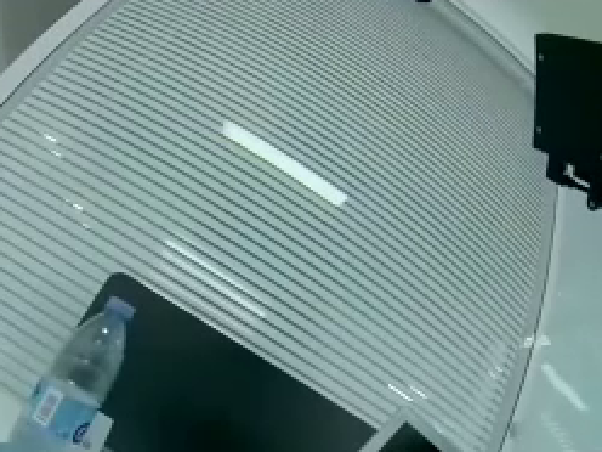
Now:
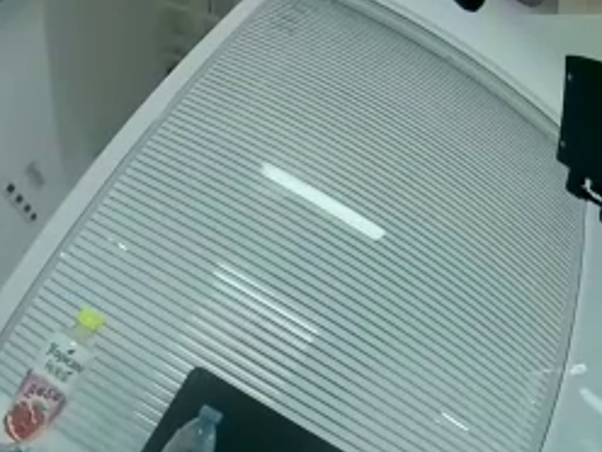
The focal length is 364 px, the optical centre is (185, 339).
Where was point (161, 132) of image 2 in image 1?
[97, 32]
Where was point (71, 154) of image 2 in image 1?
hidden
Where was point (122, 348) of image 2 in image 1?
[33, 257]
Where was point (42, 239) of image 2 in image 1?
out of view
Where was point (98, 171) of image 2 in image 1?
[20, 66]
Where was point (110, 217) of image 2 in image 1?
[30, 115]
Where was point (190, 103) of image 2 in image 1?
[132, 6]
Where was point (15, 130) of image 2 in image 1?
out of view
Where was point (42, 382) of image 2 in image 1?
out of view
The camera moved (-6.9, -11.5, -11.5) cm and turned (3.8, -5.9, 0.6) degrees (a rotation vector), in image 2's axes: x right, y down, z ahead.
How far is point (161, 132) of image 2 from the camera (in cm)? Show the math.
Match in image 1: (97, 32)
Lens distortion: too large to triangulate
Estimated depth ≈ 82.0 cm
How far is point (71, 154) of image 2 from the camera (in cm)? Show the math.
Match in image 1: hidden, so can't triangulate
Estimated depth ≈ 238.8 cm
